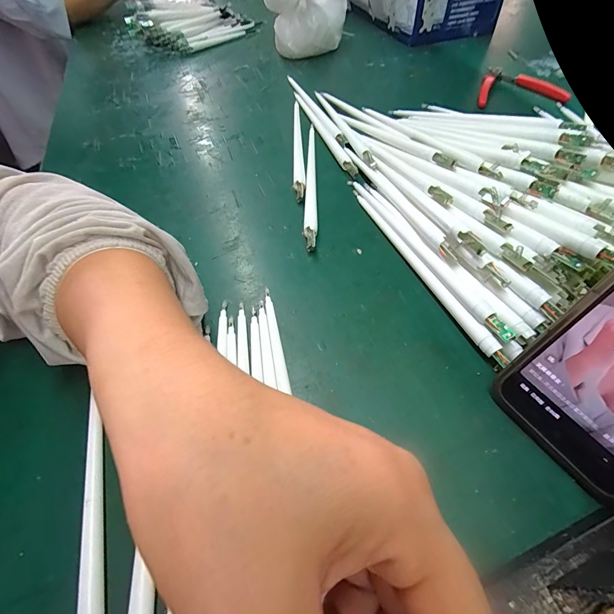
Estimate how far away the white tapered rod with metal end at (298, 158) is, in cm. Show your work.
Edge pixels: (298, 103), (298, 203)
Real size across the line of sight ≈ 10.9 cm
Apparent size = 203 - 103 = 100 px
Focal length ≈ 340 px
Distance from the camera = focal length · real size / apparent size = 340 · 10.9 / 100 = 37.1 cm
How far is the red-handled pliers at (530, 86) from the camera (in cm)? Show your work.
Edge pixels: (477, 99), (570, 93)
Real size across the line of sight ≈ 12.0 cm
Apparent size = √((570 - 477)² + (99 - 93)²) = 93 px
Distance from the camera = focal length · real size / apparent size = 340 · 12.0 / 93 = 43.9 cm
